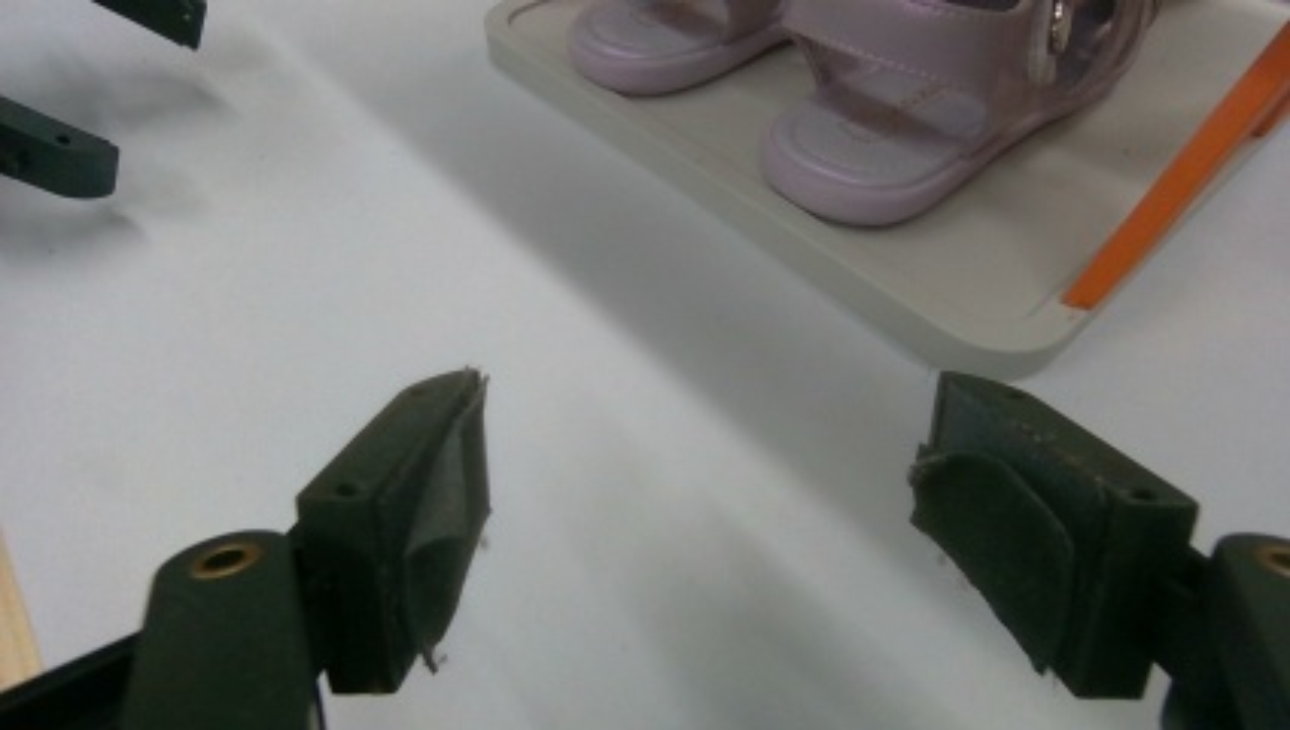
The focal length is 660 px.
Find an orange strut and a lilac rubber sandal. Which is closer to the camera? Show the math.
Orange strut: pixel (1251, 111), depth ≈ 14.0 cm
Lilac rubber sandal: pixel (652, 47), depth ≈ 22.3 cm
Compare the depths: 14.0 < 22.3
Closer to the camera: orange strut
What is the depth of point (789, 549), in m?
0.14
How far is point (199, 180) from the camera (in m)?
0.22
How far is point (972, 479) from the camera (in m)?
0.09
